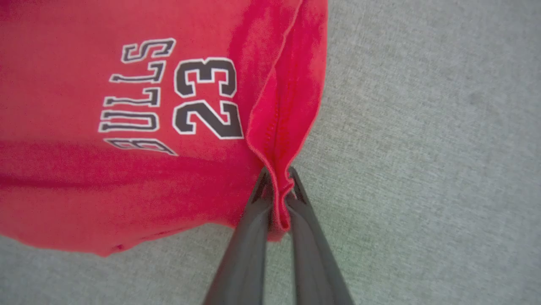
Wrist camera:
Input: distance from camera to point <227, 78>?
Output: roughly 9.9 cm
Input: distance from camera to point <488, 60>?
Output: roughly 11.1 cm
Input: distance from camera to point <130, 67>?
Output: roughly 10.1 cm
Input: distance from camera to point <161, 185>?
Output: roughly 10.0 cm
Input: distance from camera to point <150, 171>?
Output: roughly 10.0 cm
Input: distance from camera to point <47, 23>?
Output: roughly 10.3 cm
